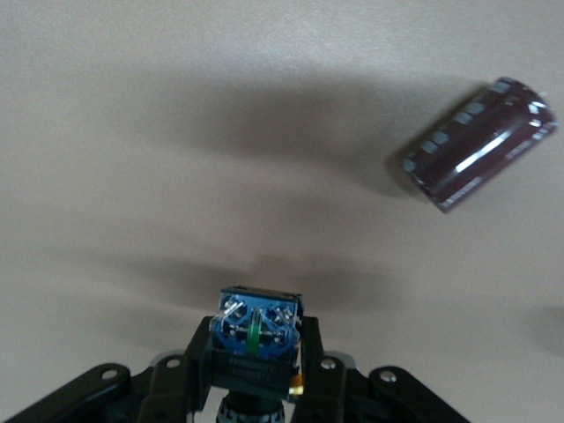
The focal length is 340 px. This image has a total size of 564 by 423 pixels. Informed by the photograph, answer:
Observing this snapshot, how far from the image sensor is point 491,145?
0.423 feet

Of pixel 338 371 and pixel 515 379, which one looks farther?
pixel 515 379

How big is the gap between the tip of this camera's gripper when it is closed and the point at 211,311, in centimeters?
4.8

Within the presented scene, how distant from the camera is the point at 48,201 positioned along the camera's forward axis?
185 millimetres

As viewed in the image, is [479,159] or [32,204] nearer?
[479,159]

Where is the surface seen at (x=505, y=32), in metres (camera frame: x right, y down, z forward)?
(0.090, -0.073, 0.137)

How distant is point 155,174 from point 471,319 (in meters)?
0.186

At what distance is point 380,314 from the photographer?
0.625ft

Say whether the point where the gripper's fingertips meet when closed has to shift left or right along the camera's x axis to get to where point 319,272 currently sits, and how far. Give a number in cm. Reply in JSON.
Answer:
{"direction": "right", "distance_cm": 3.0}

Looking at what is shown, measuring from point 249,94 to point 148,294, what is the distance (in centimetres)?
12.9

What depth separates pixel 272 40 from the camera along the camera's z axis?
146 millimetres

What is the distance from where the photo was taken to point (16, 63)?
16.0 cm

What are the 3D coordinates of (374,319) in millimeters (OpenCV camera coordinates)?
(51, 60, 192)

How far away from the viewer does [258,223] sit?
17.7cm

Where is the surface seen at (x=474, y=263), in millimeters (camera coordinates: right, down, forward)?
(98, 26, 174)

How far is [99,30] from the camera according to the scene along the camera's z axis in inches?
5.95

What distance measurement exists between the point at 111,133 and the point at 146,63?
0.039 m

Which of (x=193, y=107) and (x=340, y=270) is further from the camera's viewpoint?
(x=340, y=270)

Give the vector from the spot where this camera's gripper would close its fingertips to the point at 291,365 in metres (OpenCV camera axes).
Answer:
(0.014, 0.000, -0.031)

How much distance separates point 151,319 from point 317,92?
16.2cm

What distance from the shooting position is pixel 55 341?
221 millimetres

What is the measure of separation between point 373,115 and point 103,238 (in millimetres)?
157

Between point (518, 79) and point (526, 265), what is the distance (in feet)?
0.300

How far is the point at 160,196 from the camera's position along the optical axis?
0.177 meters

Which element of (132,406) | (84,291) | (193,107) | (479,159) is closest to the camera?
(132,406)

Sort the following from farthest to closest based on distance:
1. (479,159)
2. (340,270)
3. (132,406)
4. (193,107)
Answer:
(340,270) → (193,107) → (479,159) → (132,406)

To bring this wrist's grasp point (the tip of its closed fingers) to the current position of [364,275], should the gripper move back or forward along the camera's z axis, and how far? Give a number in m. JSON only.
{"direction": "forward", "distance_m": 0.019}
